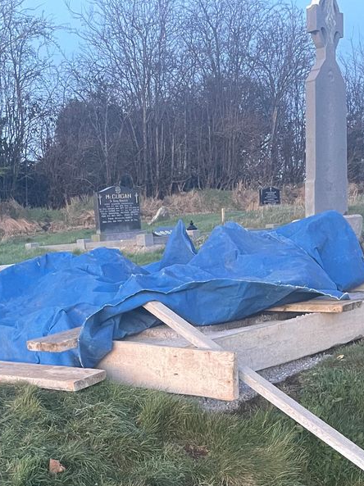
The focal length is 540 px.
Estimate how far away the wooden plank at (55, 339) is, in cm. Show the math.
Opposite edges: (27, 349), (80, 334)
Physical size ≈ 32.8 cm
Apparent size = √((80 - 27)² + (349 - 334)²) = 55 px
Distance from the camera = focal length × physical size / apparent size = 540 × 32.8 / 55 = 322.0 cm
